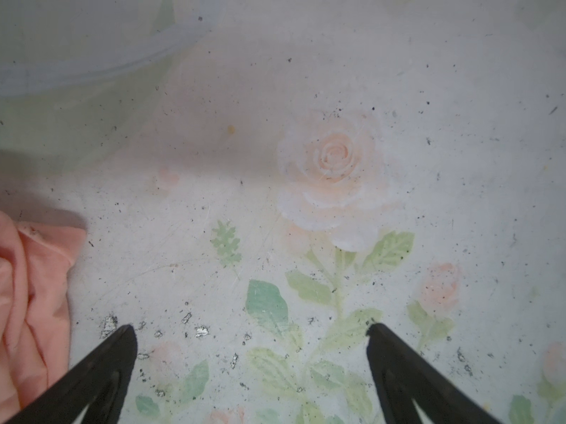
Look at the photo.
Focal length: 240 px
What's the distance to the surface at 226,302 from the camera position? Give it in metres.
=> Somewhere near 0.191 m.
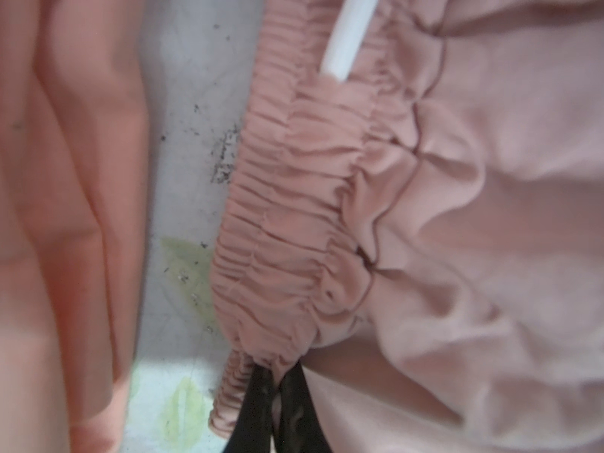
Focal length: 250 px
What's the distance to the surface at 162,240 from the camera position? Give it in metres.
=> Somewhere near 0.085 m.
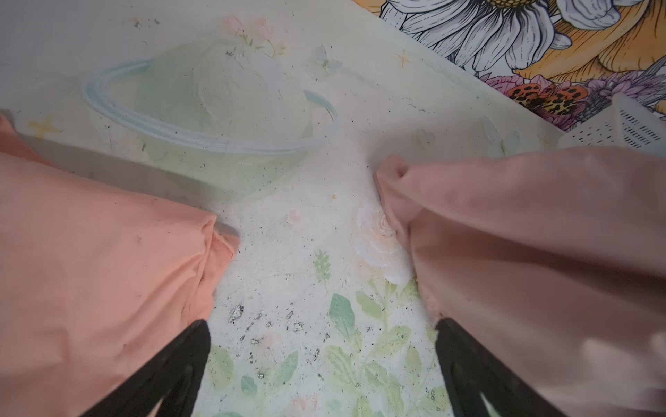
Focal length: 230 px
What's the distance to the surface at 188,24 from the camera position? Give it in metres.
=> Somewhere near 0.284 m.
